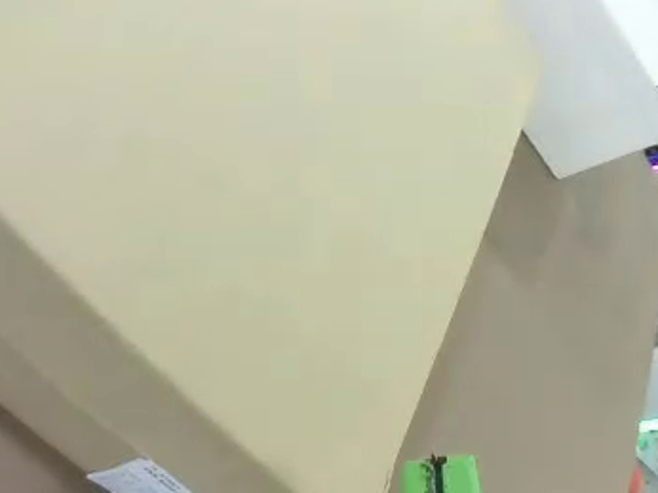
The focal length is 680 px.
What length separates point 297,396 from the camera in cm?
20.6

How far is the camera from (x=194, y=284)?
0.19 m

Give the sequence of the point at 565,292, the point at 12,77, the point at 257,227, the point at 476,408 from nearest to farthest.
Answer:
the point at 12,77 → the point at 257,227 → the point at 476,408 → the point at 565,292

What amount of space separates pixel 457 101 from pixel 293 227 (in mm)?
143

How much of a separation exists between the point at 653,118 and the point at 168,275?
538mm

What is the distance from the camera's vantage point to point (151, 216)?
0.626ft

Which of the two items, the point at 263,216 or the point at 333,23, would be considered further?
the point at 333,23

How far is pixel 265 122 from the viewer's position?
0.768ft

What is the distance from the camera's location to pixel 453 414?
433mm

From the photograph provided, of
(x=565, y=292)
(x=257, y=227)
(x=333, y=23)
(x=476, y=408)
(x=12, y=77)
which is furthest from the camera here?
(x=565, y=292)

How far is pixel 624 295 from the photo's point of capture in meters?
0.68

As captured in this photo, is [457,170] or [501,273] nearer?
[457,170]

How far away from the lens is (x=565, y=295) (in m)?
0.59

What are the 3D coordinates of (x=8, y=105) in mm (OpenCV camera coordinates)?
(-85, -40, 168)

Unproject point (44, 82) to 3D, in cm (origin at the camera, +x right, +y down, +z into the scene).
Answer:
(-7.8, -4.7, 17.8)

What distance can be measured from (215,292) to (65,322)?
0.04 metres

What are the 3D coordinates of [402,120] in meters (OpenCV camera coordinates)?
(0.031, -0.055, 0.293)

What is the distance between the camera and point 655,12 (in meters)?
0.74

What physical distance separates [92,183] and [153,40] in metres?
0.06

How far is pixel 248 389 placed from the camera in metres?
0.19

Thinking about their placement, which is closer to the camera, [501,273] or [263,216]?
[263,216]

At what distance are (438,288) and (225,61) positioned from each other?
0.12 m
